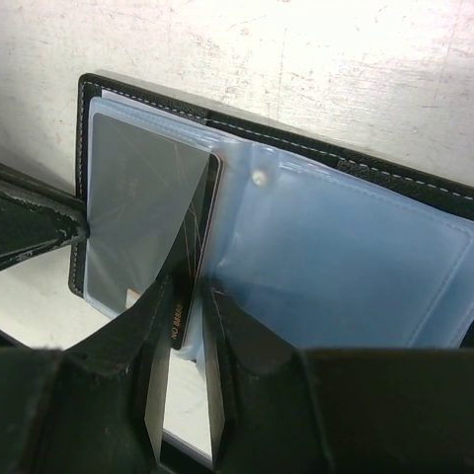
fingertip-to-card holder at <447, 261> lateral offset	right by 7cm
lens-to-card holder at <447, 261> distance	10cm
